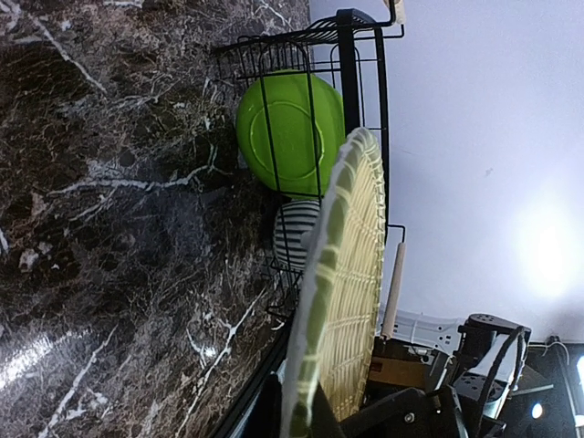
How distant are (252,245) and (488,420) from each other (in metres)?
0.356

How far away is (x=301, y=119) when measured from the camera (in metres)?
0.304

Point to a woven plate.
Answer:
[351, 274]

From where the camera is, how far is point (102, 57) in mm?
187

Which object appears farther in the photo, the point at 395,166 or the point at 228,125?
the point at 395,166

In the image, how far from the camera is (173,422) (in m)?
0.289

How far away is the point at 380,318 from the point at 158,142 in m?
0.500

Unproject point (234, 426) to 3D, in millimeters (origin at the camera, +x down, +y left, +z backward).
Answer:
(309, 74, -396)

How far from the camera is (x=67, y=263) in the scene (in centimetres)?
18.3

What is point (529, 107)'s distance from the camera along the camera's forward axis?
1.675 ft

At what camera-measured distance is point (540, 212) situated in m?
0.576

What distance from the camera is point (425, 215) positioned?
703 mm

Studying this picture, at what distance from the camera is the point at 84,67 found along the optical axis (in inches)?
6.87

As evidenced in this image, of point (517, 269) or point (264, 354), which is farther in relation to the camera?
point (517, 269)

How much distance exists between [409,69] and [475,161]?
25.5 centimetres

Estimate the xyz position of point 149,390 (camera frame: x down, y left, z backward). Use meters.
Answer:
(0.167, 0.133, -0.257)

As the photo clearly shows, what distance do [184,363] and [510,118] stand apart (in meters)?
0.755

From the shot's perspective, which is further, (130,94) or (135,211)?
(135,211)

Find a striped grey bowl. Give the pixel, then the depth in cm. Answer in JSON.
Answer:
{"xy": [297, 232], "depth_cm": 39.9}

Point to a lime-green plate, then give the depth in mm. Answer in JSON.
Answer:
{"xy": [290, 132], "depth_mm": 315}
